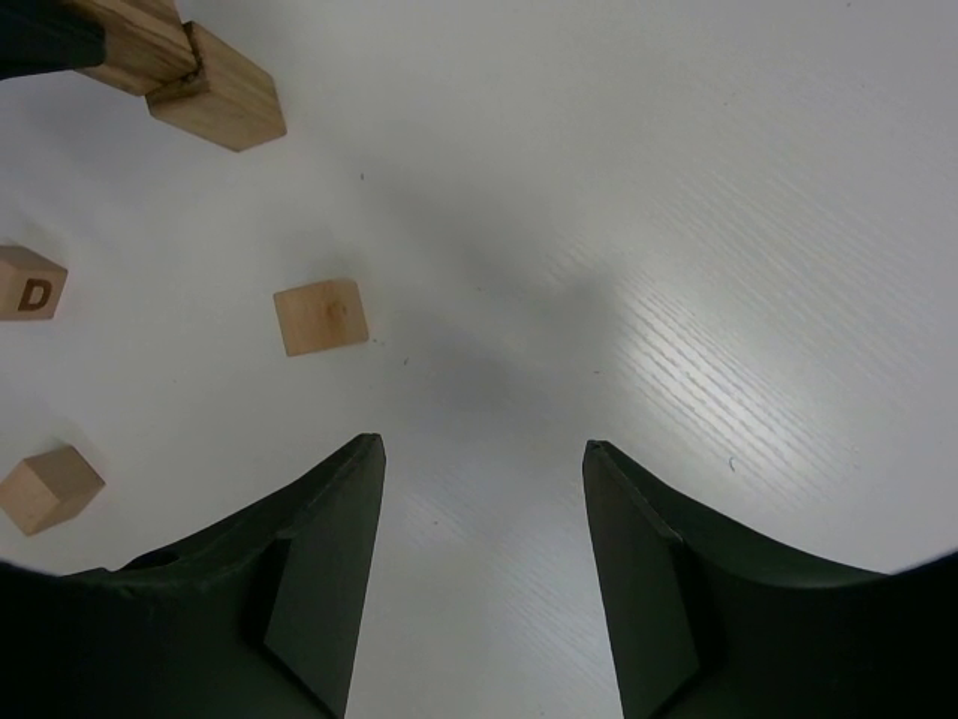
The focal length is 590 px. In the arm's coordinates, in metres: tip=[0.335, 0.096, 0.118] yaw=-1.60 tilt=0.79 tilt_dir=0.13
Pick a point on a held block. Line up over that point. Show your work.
Held block: pixel (139, 42)
Spot straight below the gripper: (525, 391)
Gap right in the image ≈ -0.125 m
Gap up in the image ≈ 0.129 m
Image right, in the arm's axes = (cos(yaw), sin(yaw)) = (cos(-1.60), sin(-1.60)) = (-0.029, -1.000)
Image up, in the arm's axes = (-sin(yaw), cos(yaw)) = (1.000, -0.029)
Move = gap right × image right + gap up × image up = -0.125 × (-0.029, -1.000) + 0.129 × (1.000, -0.029) = (0.133, 0.121) m
Target = tip + move = (0.335, 0.096) + (0.133, 0.121) = (0.468, 0.217) m
Distance to move = √(0.133² + 0.121²) = 0.180 m
Lined up before moving (within 0.02 m)? 0.180 ≥ 0.02, so no
